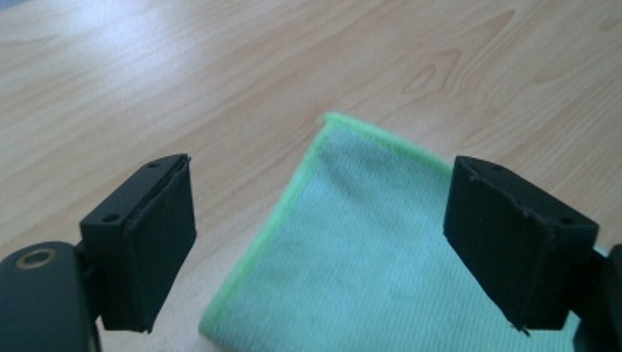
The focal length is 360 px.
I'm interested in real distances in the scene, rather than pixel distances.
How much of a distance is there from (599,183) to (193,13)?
266mm

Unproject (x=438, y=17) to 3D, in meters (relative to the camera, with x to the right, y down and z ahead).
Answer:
(0.092, -0.114, 0.261)

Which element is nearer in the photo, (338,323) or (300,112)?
(338,323)

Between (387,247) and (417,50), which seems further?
(417,50)

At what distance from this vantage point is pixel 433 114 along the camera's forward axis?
8.33 inches

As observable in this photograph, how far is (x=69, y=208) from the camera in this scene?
6.37 inches

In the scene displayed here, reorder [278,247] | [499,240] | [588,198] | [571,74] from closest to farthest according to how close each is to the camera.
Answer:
[499,240], [278,247], [588,198], [571,74]

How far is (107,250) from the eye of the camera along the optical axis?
7.0 centimetres

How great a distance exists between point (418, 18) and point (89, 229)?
0.256 metres

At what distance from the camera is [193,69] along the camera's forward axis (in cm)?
21.4

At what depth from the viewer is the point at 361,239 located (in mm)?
167

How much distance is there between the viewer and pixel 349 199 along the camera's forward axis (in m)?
0.177

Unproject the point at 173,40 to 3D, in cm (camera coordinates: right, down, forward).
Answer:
(-8.8, -8.7, 22.6)

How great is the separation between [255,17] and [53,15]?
0.134 meters

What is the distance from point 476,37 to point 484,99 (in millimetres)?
60

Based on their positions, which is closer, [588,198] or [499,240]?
[499,240]

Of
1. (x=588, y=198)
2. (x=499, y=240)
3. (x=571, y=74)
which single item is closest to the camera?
(x=499, y=240)

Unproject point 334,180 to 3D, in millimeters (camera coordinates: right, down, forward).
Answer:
(12, 2, 182)

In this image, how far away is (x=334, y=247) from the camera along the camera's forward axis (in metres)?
0.164

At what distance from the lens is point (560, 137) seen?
0.693 ft

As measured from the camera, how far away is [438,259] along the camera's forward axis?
16.5 centimetres

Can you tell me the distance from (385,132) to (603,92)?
153mm

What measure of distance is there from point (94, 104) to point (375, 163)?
15.9cm
